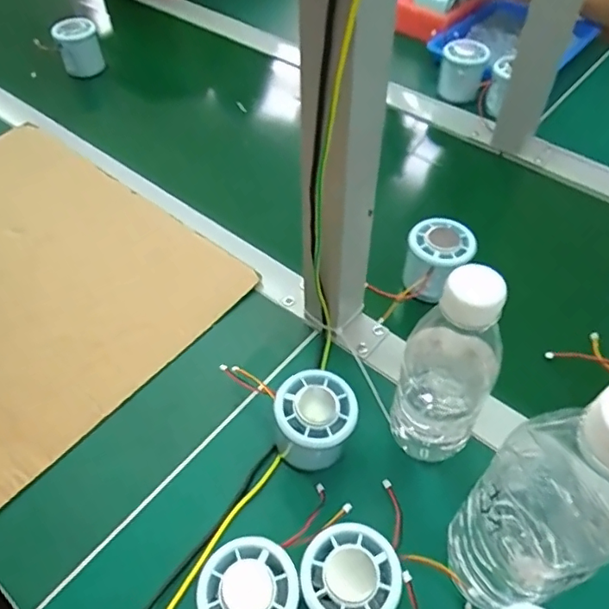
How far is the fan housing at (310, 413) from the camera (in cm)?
39.9
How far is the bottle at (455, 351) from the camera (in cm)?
35.6
